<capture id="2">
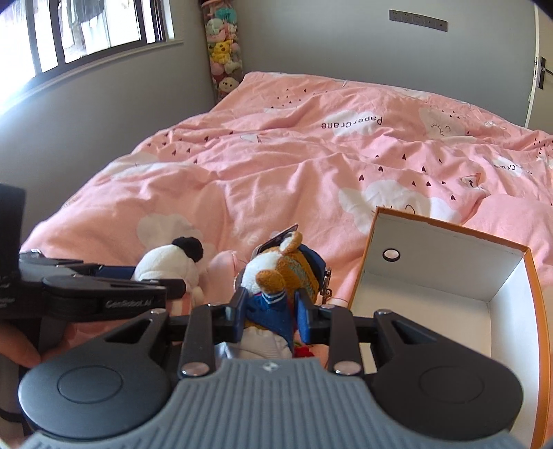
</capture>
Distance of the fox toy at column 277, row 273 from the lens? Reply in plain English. Close to 5.2 inches.
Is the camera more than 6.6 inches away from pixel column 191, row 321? No
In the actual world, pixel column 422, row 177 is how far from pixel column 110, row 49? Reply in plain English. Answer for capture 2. It's about 69.7 inches.
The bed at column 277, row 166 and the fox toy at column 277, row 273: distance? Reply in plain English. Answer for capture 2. Roughly 15.0 inches in a straight line.
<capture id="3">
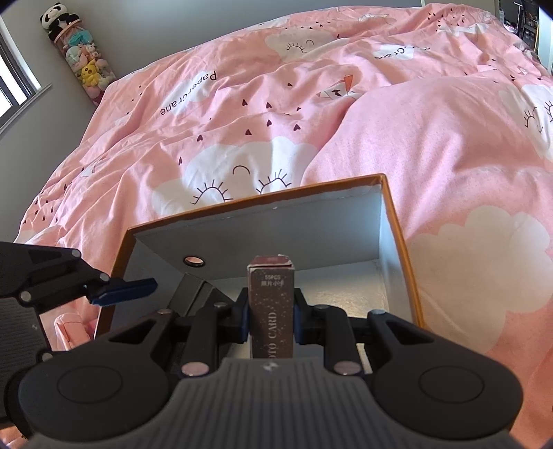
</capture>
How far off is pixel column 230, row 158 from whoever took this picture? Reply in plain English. Maybe 13.7 inches.
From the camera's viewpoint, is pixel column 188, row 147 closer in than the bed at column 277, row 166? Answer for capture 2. No
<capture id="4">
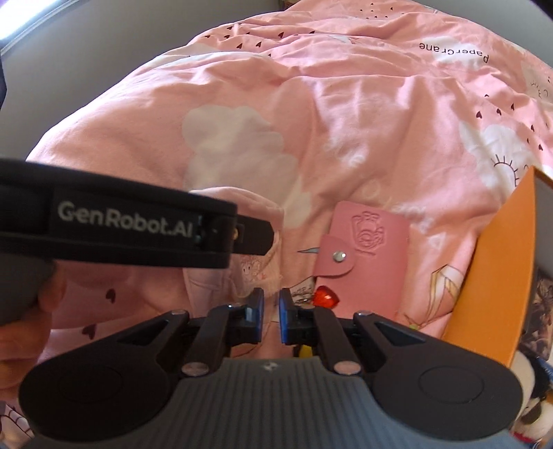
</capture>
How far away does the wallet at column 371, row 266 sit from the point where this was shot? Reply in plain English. I'd estimate 8.1 inches.
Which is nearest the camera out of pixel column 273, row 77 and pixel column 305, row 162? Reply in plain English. Pixel column 305, row 162.
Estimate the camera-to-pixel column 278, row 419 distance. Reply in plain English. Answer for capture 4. 1.6 inches.
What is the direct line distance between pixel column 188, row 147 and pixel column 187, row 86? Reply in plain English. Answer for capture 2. About 59.0 inches apart.
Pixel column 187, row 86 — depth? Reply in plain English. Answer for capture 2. It's roughly 66.4 inches from the lens.
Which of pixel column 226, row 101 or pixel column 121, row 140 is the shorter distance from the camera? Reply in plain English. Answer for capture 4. Pixel column 121, row 140 is closest.
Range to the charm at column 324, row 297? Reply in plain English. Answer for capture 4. Somewhere near 7.8 inches.
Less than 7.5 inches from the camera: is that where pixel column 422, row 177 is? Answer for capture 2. No
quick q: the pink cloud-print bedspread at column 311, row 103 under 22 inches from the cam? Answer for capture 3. Yes
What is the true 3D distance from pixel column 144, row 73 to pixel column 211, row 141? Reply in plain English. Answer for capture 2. approx 50.5 inches
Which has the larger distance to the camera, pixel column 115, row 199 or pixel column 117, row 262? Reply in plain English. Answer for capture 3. I think pixel column 115, row 199.
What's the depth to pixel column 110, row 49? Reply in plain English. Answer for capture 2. Roughly 41.9 inches from the viewpoint.
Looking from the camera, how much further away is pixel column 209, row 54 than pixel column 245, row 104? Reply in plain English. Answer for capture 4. Roughly 3.6 inches farther from the camera.
